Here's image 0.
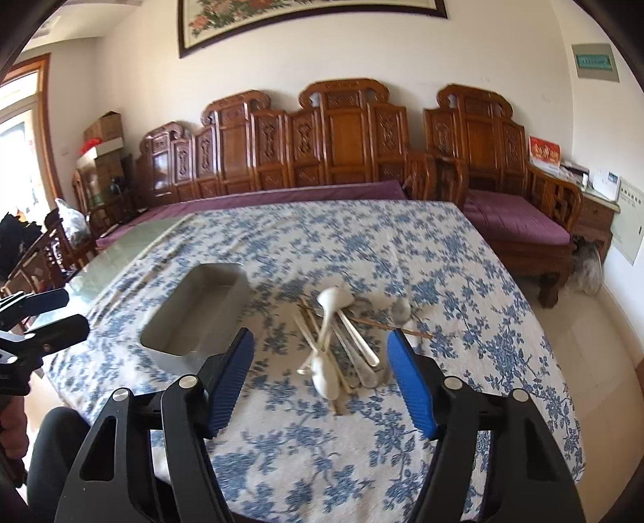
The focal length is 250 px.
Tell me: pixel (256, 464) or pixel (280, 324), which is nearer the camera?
pixel (256, 464)

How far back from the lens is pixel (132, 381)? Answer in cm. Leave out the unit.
27.4

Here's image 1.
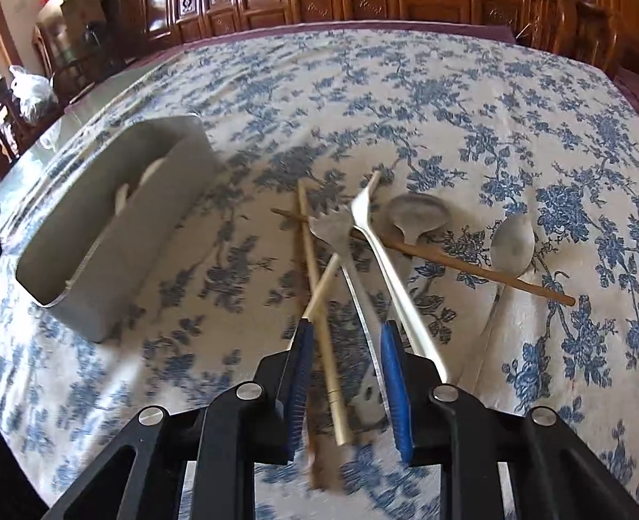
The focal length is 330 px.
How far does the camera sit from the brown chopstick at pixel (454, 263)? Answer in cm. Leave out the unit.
18.8

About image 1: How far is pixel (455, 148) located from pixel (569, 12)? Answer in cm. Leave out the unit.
54.2

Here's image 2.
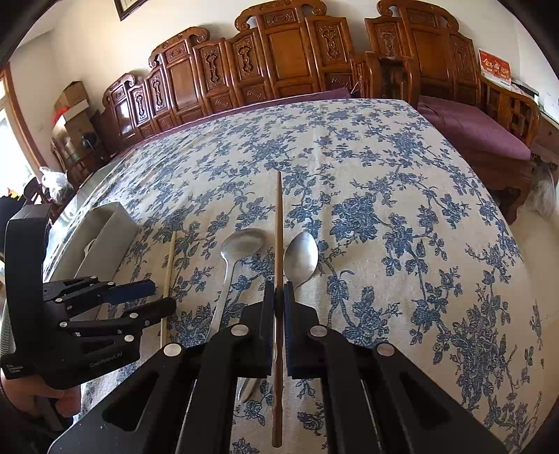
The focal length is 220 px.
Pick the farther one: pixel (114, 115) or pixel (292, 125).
pixel (114, 115)

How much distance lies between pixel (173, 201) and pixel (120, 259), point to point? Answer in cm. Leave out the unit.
12.5

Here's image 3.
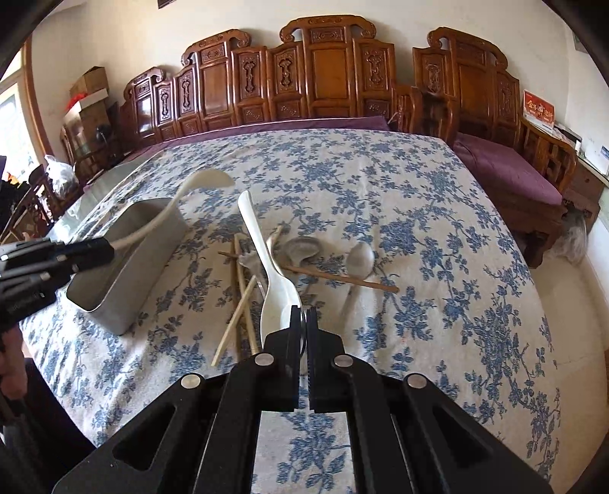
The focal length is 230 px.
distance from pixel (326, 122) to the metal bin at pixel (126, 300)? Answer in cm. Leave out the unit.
111.2

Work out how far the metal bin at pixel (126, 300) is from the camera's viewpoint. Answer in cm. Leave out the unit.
21.2

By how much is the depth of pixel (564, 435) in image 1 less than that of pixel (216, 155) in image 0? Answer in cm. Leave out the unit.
137.6

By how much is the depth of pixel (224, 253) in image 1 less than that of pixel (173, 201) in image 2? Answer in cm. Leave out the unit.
8.3

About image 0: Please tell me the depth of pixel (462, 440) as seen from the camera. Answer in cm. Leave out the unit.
4.8

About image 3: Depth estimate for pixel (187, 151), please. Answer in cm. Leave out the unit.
62.9

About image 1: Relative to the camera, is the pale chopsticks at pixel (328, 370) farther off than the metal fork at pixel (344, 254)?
no

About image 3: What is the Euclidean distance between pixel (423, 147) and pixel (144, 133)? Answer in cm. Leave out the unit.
193.8

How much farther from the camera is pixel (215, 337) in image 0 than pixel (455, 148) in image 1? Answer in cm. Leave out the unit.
5.1

